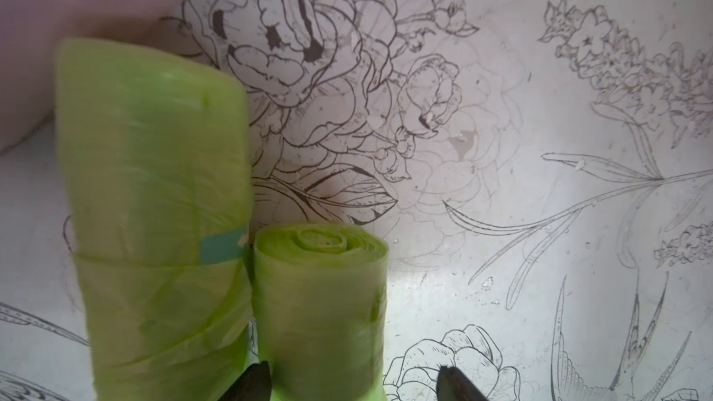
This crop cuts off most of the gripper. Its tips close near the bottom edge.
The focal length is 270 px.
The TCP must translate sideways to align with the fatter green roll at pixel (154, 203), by 0.05 m to the left.
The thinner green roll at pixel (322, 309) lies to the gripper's left.
